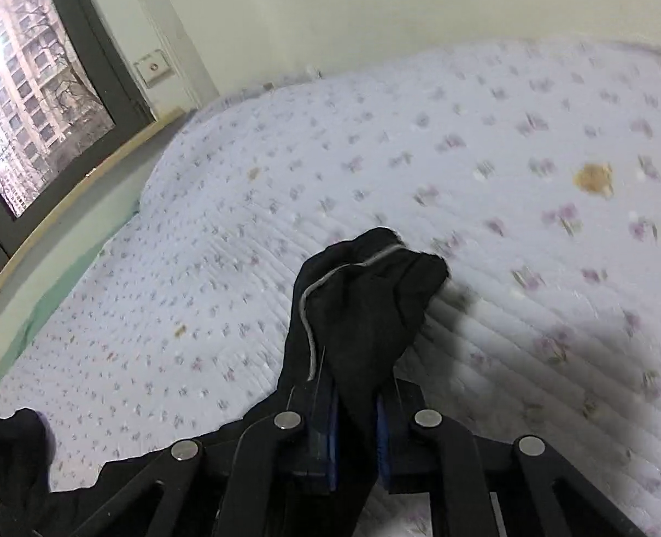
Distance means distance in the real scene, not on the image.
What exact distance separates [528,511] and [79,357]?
2.378ft

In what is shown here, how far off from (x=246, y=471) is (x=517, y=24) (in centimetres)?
51.5

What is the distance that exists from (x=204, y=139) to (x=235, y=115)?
0.082 metres

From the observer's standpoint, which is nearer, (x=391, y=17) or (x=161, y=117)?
(x=391, y=17)

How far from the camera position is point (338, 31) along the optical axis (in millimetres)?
506

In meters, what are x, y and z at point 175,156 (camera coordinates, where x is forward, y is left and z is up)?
(0.631, 0.330, 0.234)

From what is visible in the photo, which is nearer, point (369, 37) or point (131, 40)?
point (369, 37)

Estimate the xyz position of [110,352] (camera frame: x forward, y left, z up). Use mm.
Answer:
(474, 377, -141)

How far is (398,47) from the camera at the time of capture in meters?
0.461

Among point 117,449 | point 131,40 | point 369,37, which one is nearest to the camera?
point 117,449

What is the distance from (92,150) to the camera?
798 millimetres

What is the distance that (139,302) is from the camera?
0.512 m

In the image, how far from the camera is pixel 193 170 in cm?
57.5

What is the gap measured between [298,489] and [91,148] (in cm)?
111.1

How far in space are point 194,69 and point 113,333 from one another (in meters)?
0.667

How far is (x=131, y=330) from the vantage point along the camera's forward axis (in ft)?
1.576

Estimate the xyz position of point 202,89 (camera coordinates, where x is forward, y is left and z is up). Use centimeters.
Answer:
(74.8, 34.1, 46.3)

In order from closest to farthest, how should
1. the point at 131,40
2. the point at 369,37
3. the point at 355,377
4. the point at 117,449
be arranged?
the point at 355,377
the point at 117,449
the point at 369,37
the point at 131,40

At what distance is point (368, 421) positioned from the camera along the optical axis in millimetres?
90

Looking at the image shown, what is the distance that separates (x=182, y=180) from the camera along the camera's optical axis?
58.8 cm

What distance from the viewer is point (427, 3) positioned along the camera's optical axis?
1.219 feet

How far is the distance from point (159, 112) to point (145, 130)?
0.072 m

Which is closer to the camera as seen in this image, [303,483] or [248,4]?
[303,483]
